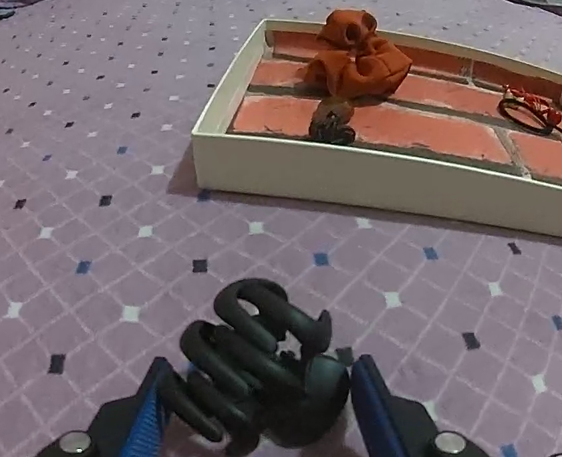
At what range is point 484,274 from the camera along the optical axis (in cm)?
17.9

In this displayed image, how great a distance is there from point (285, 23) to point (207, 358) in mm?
356

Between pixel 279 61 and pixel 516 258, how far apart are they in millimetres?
273

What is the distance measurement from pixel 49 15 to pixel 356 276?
28.87 inches

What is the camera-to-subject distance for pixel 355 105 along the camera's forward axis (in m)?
0.30

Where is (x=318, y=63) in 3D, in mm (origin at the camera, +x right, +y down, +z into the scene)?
(29, -123, 289)

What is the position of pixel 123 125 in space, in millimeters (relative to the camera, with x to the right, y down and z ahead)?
(-109, -74, 269)

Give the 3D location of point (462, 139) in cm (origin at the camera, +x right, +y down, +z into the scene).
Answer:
(13.1, -6.6, 27.3)

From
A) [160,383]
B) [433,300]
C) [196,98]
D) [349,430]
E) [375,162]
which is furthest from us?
[196,98]

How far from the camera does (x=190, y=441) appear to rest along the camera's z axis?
11.7 centimetres

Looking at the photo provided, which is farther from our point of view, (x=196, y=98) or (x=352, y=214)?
(x=196, y=98)

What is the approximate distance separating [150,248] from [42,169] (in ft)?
0.37

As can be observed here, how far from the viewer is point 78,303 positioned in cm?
15.4

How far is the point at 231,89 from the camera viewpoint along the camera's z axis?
26.4 cm

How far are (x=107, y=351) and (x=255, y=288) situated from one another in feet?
0.23

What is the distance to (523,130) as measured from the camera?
0.977 ft

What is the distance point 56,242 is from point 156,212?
2.08 inches

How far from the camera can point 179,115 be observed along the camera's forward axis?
10.99 inches

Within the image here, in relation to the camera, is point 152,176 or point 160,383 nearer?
point 160,383

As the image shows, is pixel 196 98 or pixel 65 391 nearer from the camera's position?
pixel 65 391

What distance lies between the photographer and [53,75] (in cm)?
35.5

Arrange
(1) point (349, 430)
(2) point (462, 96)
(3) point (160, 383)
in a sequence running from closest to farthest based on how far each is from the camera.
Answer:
(3) point (160, 383) < (1) point (349, 430) < (2) point (462, 96)

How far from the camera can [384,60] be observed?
0.28 meters
